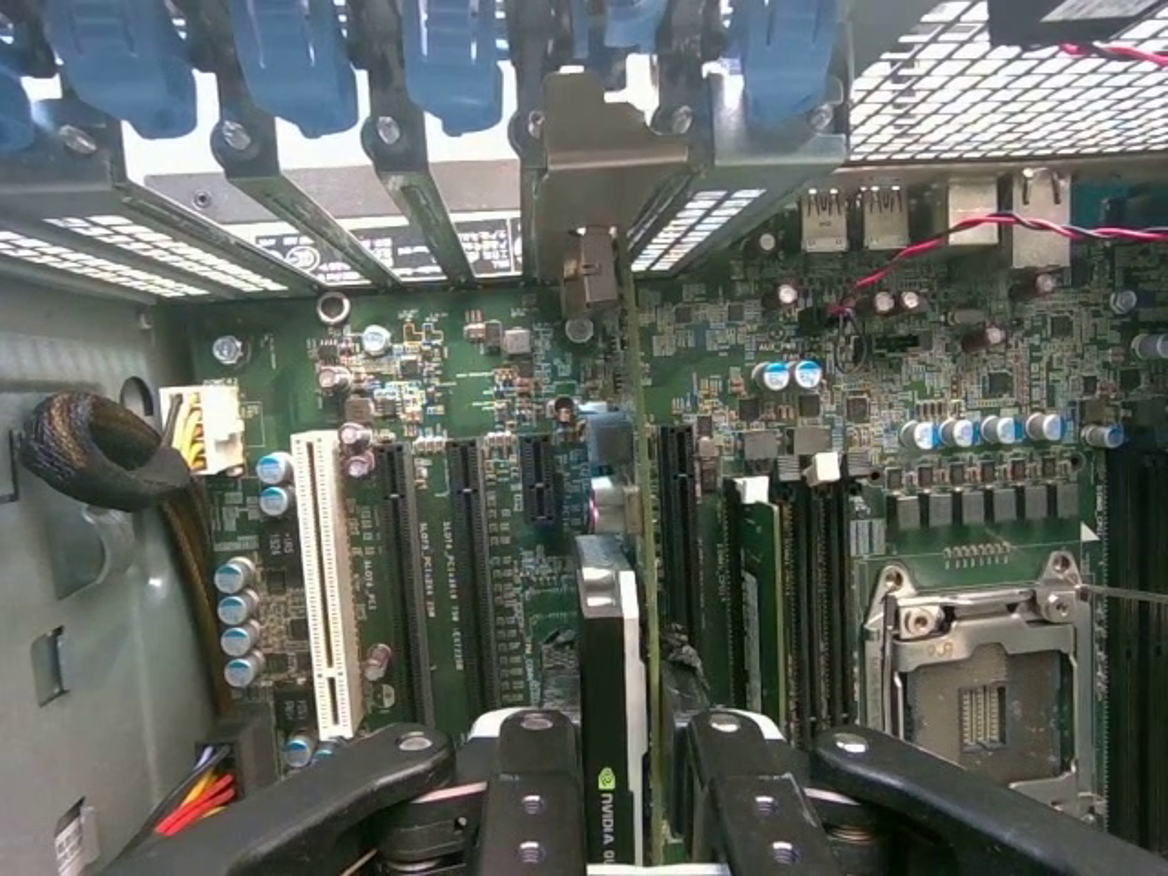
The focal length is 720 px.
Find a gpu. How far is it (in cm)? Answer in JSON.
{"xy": [615, 630], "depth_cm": 12.8}
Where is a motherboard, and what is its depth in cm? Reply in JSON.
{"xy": [458, 365], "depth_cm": 20.9}
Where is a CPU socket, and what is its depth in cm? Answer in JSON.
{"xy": [986, 677], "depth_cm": 22.5}
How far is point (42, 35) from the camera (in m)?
0.089
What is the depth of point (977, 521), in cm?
21.7
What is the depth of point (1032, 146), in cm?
17.1
